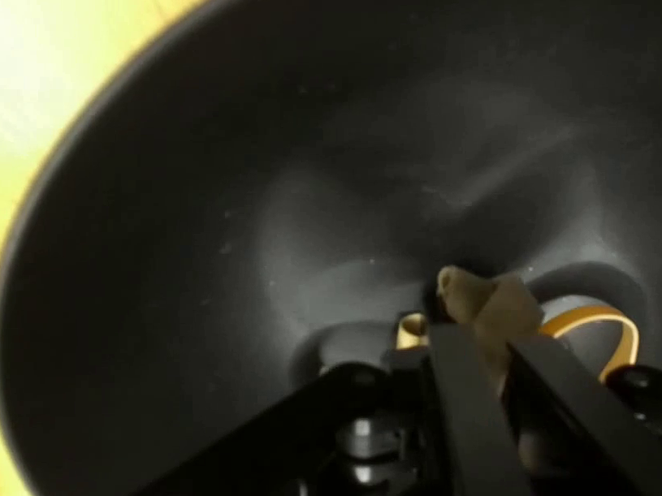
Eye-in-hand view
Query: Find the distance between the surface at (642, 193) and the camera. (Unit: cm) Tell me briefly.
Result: 14.4 centimeters from the camera.
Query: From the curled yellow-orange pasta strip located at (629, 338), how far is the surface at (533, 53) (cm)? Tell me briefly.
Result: That's roughly 8.3 centimeters.
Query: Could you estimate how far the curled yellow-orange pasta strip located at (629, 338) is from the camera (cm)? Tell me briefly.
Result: It's 16.0 centimeters away.
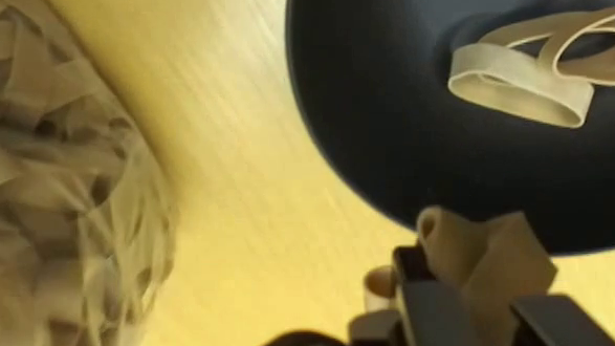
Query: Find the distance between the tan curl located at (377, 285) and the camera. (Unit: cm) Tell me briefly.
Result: 16.6 centimeters from the camera.
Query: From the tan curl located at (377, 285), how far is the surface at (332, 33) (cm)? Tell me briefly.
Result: That's roughly 11.2 centimeters.
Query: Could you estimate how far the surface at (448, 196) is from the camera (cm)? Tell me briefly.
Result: It's 27.7 centimeters away.
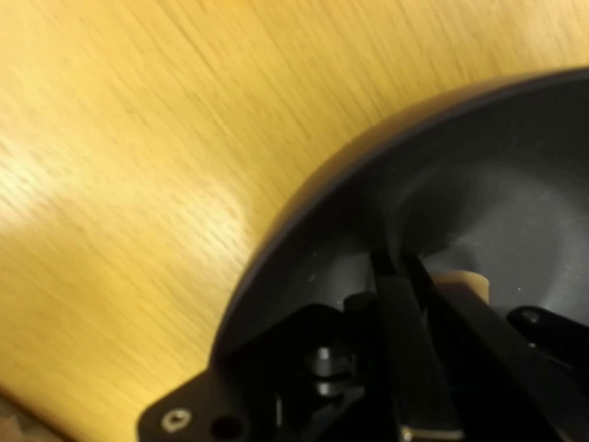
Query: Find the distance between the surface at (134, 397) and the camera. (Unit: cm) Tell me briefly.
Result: 19.9 centimeters from the camera.
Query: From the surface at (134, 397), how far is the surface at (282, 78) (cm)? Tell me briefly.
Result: That's roughly 15.0 centimeters.
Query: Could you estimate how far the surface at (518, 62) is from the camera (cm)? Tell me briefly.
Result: It's 14.0 centimeters away.
